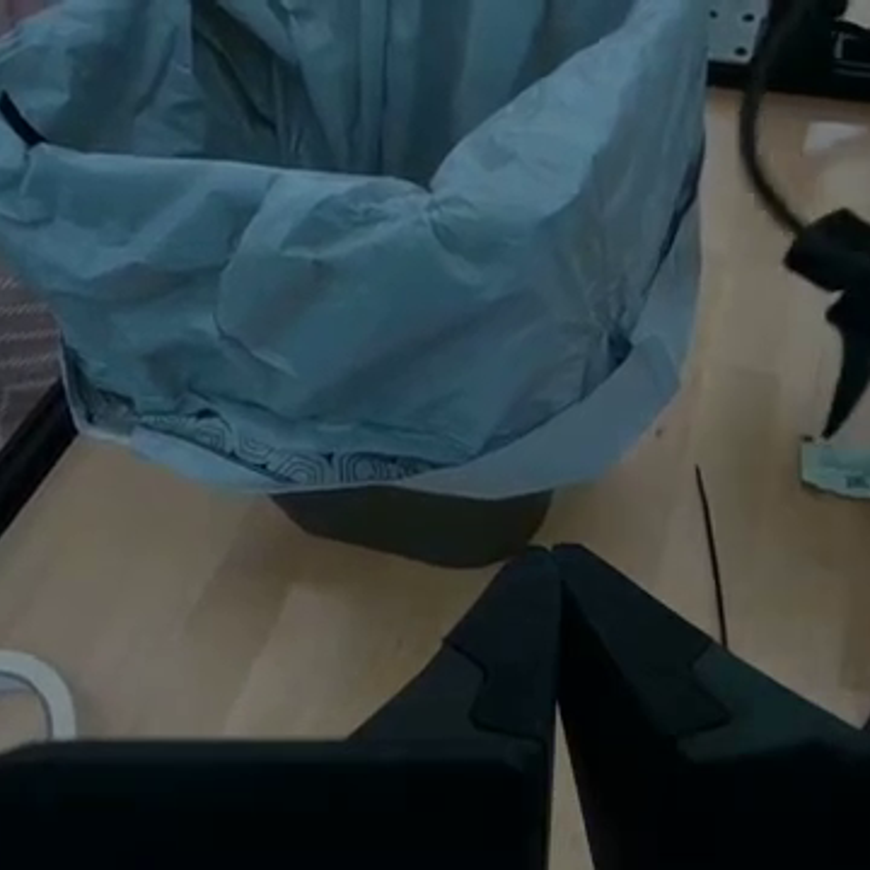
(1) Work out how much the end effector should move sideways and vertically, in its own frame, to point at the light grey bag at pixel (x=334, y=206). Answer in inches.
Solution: It's 2.0 in left and 1.7 in up.
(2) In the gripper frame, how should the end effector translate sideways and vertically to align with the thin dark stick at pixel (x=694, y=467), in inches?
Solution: It's 3.9 in right and 3.9 in down.
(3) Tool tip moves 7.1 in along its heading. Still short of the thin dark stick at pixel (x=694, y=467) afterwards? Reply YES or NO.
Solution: YES
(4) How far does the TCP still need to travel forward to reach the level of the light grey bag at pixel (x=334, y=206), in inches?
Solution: Approximately 4.4 in.
